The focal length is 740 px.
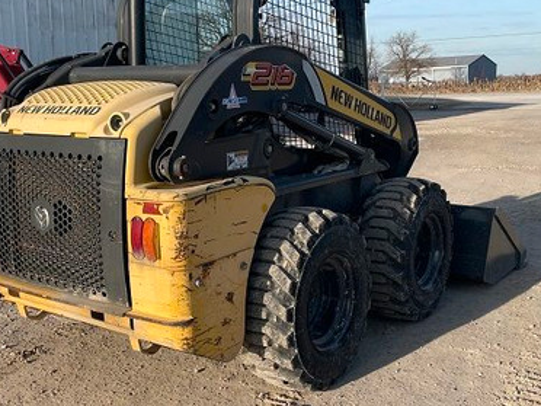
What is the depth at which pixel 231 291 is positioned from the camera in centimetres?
365

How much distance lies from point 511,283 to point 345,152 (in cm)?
217

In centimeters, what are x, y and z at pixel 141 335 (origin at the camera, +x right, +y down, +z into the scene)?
(-62, 64, 352)

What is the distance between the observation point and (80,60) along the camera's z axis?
15.8 feet

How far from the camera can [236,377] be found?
4.27m

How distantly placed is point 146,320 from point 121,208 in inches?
21.6

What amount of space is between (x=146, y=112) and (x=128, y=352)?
1680mm

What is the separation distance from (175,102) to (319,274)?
1246 millimetres

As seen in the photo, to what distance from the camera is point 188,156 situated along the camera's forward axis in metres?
3.63

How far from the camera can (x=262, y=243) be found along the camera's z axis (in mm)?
3908

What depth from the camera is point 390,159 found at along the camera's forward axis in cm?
603

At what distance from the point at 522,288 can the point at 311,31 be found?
270 cm

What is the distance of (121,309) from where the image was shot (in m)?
3.57

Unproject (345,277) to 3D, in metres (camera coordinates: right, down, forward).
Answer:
(0.43, 0.43, 4.36)

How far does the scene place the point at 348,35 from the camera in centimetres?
566

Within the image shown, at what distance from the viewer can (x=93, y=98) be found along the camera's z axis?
3904 millimetres

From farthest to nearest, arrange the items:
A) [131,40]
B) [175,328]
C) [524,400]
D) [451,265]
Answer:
1. [451,265]
2. [131,40]
3. [524,400]
4. [175,328]

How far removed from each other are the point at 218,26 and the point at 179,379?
224cm

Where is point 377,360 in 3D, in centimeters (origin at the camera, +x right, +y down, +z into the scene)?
(64, 95, 458)

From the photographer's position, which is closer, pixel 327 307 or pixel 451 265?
pixel 327 307

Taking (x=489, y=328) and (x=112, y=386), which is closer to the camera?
(x=112, y=386)

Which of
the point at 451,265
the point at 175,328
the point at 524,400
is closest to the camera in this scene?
the point at 175,328
